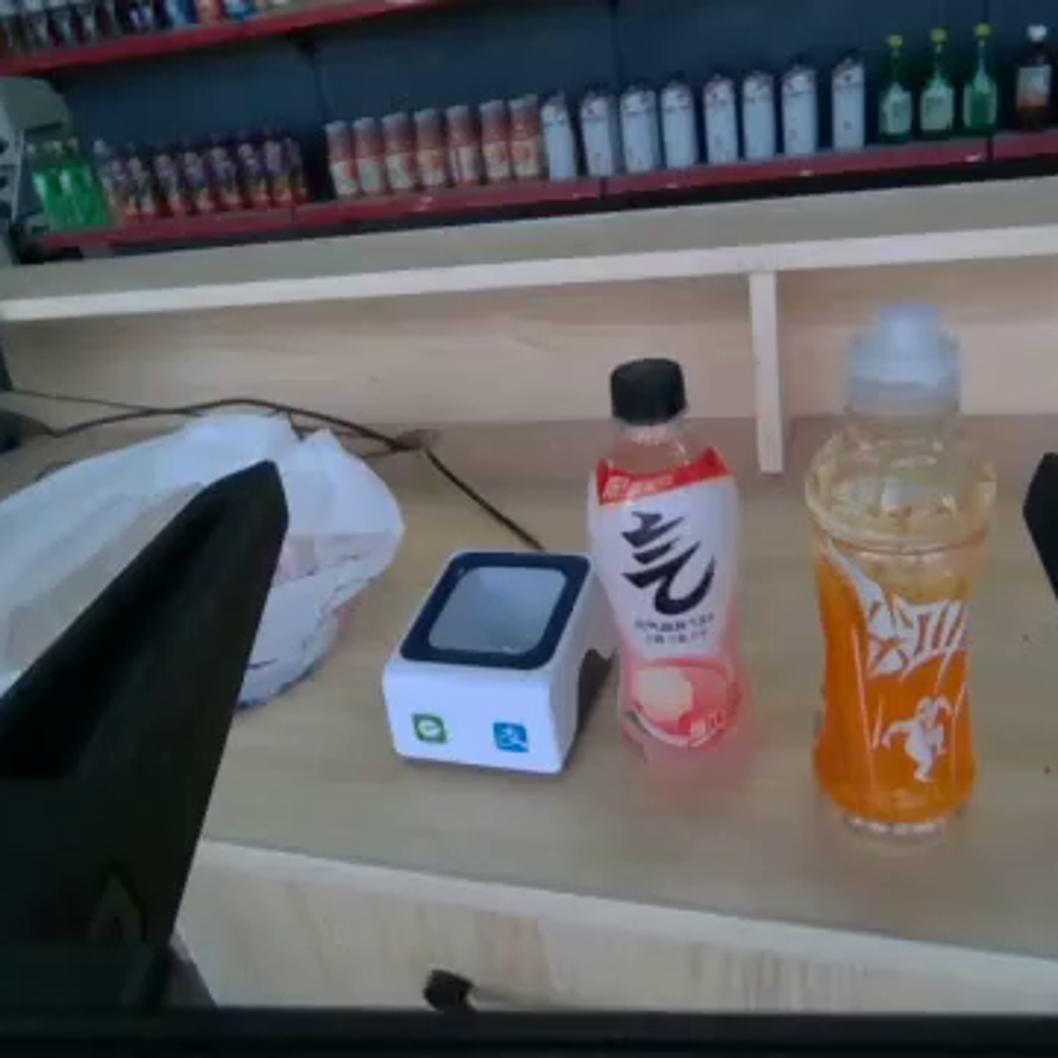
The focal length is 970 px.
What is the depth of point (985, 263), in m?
0.685
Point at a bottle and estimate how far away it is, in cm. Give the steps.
Location: (900, 480)
Edges: (818, 570), (974, 570)
Span in the image = 974 - 818 = 156 px
Physical span: about 5.3 cm
Distance from the camera = focal length * physical span / span in the image = 970 * 5.3 / 156 = 33.0 cm
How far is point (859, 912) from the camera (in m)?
0.407
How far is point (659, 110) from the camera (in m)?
2.098
